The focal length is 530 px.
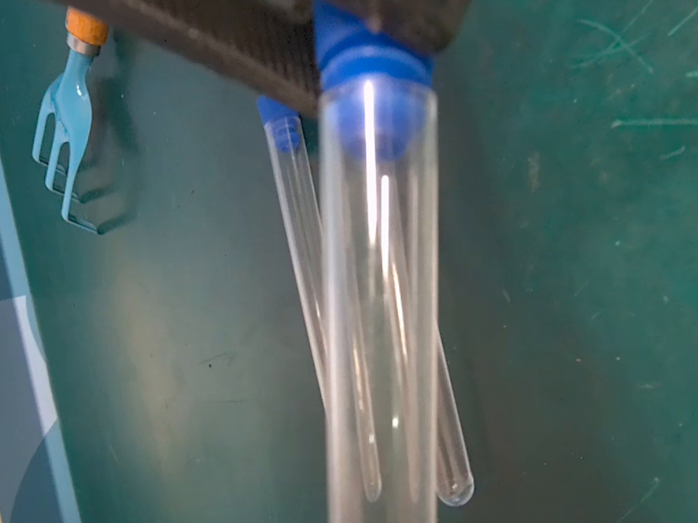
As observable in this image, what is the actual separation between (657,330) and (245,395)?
0.196m

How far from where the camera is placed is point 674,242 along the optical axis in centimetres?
13.0

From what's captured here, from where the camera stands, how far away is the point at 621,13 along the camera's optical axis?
5.41 inches

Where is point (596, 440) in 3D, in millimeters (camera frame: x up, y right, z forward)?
(-49, 71, 145)

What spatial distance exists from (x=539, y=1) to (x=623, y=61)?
0.030m

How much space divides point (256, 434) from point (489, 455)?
0.442ft

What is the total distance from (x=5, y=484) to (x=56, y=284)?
0.167 m

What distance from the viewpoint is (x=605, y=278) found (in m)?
0.142

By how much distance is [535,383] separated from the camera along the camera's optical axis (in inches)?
6.18

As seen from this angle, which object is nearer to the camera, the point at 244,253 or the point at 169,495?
the point at 244,253

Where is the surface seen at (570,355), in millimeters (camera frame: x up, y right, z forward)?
(-26, 65, 149)

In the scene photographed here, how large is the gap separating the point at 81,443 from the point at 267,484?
0.263m

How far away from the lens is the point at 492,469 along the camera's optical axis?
0.169 meters

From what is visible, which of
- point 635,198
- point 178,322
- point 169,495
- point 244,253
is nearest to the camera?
point 635,198

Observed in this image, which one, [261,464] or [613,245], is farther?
[261,464]

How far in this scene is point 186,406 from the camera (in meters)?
0.313

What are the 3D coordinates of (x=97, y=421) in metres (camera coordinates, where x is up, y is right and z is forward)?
(-0.119, -0.194, 0.415)

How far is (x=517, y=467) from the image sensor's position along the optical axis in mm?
162

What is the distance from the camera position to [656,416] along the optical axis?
13.3cm

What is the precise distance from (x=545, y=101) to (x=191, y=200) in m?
0.196

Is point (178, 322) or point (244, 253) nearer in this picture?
point (244, 253)

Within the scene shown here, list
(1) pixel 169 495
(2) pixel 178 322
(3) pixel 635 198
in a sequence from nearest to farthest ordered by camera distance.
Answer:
(3) pixel 635 198, (2) pixel 178 322, (1) pixel 169 495

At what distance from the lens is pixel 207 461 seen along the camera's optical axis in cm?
30.1
